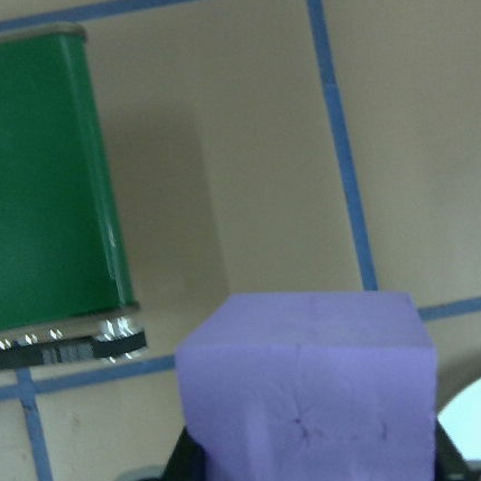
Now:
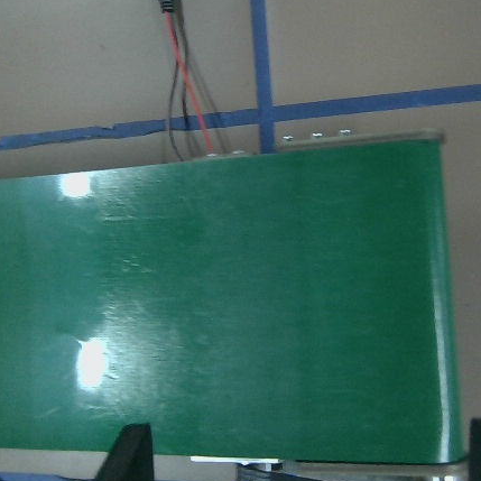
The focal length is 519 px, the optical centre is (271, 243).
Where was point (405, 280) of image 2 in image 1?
[58, 156]
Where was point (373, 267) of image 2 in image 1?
[29, 148]
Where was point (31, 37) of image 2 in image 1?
out of view
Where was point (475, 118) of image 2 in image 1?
[145, 26]
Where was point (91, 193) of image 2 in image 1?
out of view
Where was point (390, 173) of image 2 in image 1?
[33, 63]
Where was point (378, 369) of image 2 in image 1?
[44, 237]
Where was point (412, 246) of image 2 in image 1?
[60, 125]
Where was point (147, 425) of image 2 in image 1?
on the gripper
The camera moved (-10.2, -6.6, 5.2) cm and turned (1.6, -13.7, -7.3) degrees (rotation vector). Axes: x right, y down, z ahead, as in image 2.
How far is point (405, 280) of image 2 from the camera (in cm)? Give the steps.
Same point in image 1: (58, 156)
Lens distortion: small
Without the rotation = (58, 156) rotated by (-1.6, 13.7, 7.3) degrees = (203, 159)
Disparity in x = 203 - 405 = -202 px
Pixels from centre = 203 - 271 = -68 px
Depth = (focal length * move right - pixels from centre * move ahead) / disparity = (519 * (-10.2) - (-68) * 5.2) / (-202) = (-5293.8 - (-353.6)) / (-202) = -4940.2 / (-202) = 24.5 cm
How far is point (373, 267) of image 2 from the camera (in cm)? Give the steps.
Same point in image 1: (29, 148)
Lens distortion: small
Without the rotation = (29, 148) rotated by (-1.6, 13.7, 7.3) degrees = (179, 149)
Disparity in x = 179 - 373 = -194 px
Pixels from centre = 179 - 271 = -92 px
Depth = (focal length * move right - pixels from centre * move ahead) / disparity = (519 * (-10.2) - (-92) * 5.2) / (-194) = (-5293.8 - (-478.4)) / (-194) = -4815.4 / (-194) = 24.8 cm
